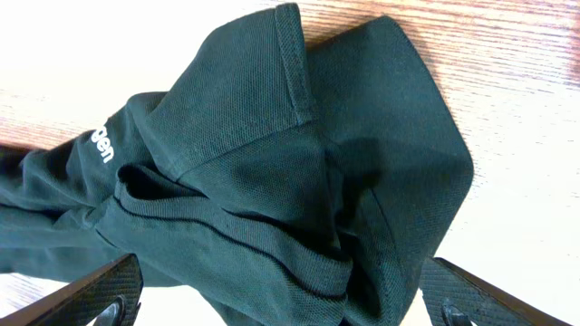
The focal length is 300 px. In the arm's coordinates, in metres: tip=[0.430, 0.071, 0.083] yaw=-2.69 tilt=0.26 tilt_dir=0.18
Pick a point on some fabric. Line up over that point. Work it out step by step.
Fabric: at (275, 177)
Where the gripper would land: (313, 201)
Gap right in the picture ~ -0.017 m
Gap up in the picture ~ 0.013 m
Picture right, in the arm's axes = (cos(yaw), sin(yaw)) = (cos(-2.69), sin(-2.69)) = (-0.900, -0.436)
Picture up, in the arm's axes = (-sin(yaw), cos(yaw)) = (0.436, -0.900)
Move = gap right * picture right + gap up * picture up = -0.017 * (-0.900, -0.436) + 0.013 * (0.436, -0.900) = (0.021, -0.004) m
New position = tip + move = (0.430, 0.071) + (0.021, -0.004) = (0.451, 0.067) m
Distance to move = sqrt(0.021**2 + (-0.004)**2) = 0.021 m
Lined up before moving (within 0.02 m)? 0.021 >= 0.02, so no
